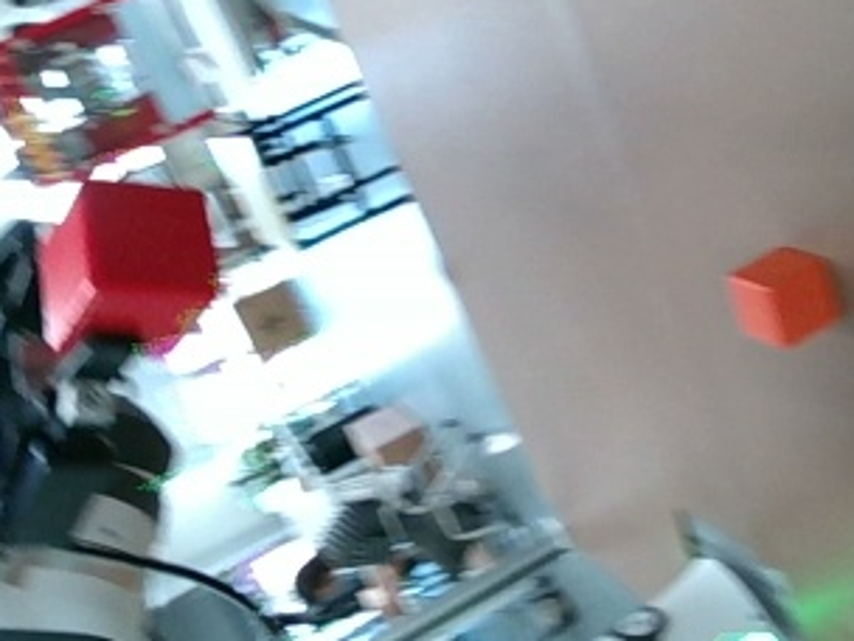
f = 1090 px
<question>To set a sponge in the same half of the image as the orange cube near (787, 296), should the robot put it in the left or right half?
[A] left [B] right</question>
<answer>B</answer>
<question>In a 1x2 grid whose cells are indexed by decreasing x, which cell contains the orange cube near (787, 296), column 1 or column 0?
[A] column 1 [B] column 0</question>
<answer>B</answer>
